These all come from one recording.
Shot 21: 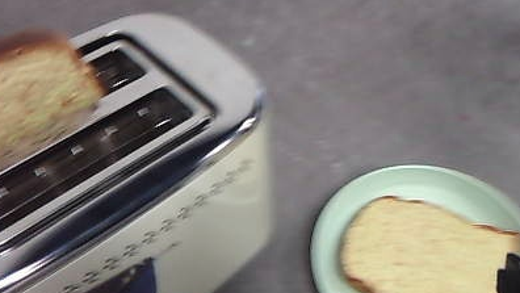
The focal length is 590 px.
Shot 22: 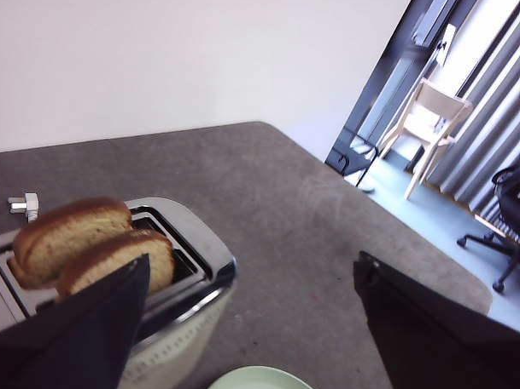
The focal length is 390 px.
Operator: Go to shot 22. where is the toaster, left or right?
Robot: left
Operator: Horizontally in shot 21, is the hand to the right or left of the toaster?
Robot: right
